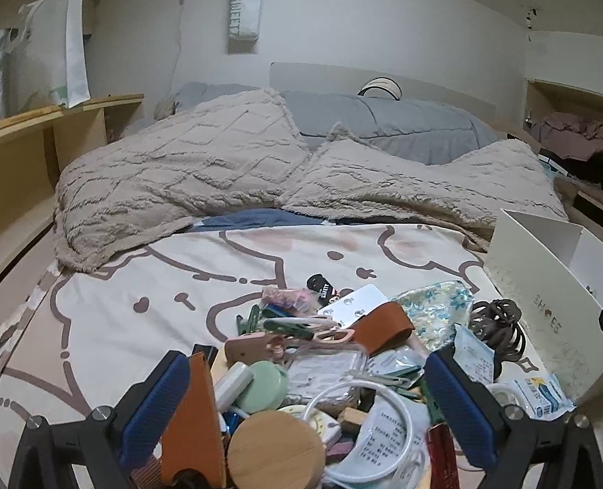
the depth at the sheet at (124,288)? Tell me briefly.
The sheet at (124,288) sits about 33.6 centimeters away.
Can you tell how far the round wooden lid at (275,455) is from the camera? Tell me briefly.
It's roughly 13.9 centimeters from the lens.
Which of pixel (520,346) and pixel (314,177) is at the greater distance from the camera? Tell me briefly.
My answer is pixel (314,177).
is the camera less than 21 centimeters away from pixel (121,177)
No.
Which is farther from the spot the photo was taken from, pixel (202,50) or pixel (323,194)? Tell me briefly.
It would be pixel (202,50).
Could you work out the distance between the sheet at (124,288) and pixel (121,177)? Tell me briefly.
Estimated: 24.0 centimeters.
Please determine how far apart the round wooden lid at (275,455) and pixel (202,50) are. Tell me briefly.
Close to 129.8 centimeters.
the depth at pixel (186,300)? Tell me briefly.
Maybe 33.4 centimeters.
